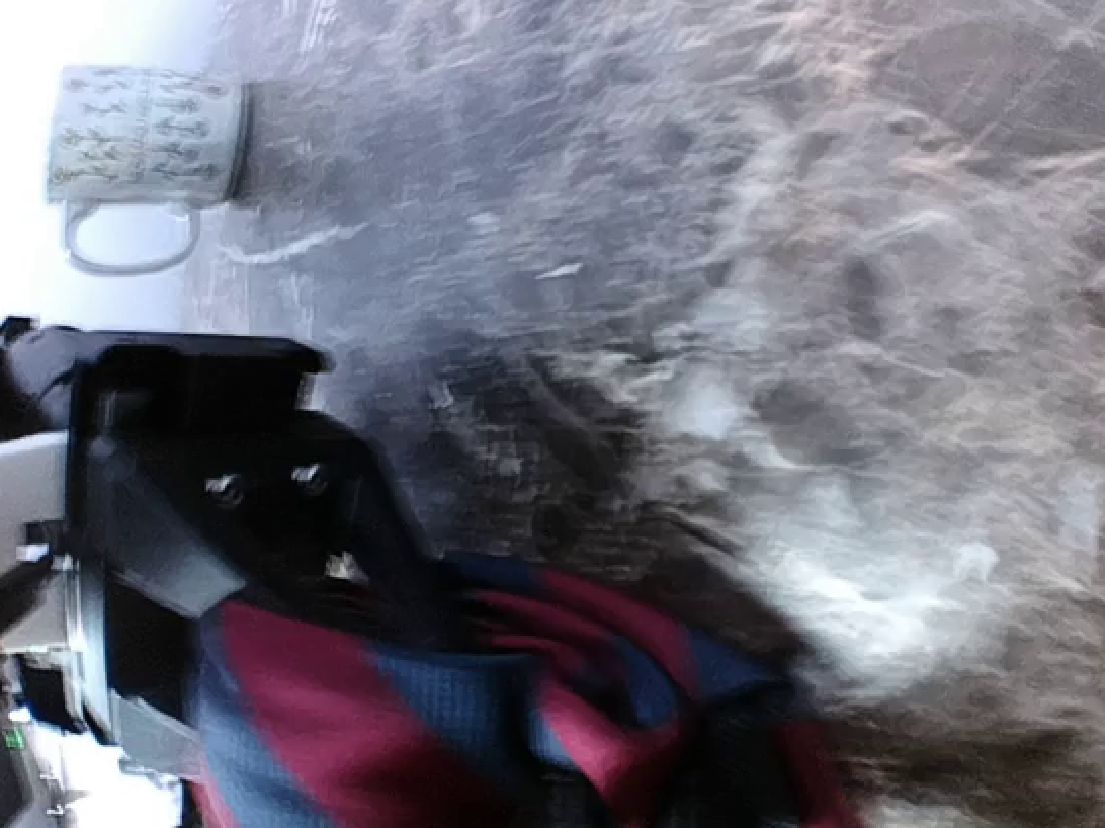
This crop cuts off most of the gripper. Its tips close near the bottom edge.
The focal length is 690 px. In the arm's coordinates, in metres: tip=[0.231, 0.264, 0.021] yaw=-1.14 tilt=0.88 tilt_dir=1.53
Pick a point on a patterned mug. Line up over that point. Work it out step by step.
Patterned mug: at (142, 146)
Going straight down, the gripper lands at: (688, 767)
Error right in the picture: about -0.336 m
Error up in the picture: about 0.203 m
Picture right, in the arm's axes = (cos(yaw), sin(yaw)) = (cos(-1.14), sin(-1.14)) = (0.418, -0.909)
Picture up, in the arm's axes = (-sin(yaw), cos(yaw)) = (0.909, 0.418)
Move = error right * picture right + error up * picture up = -0.336 * (0.418, -0.909) + 0.203 * (0.909, 0.418) = (0.044, 0.390) m
Goal = tip + move = (0.231, 0.264) + (0.044, 0.390) = (0.275, 0.654) m
Length of the move = sqrt(0.044^2 + 0.390^2) = 0.392 m
Lined up before moving (within 0.02 m)? 0.392 >= 0.02, so no
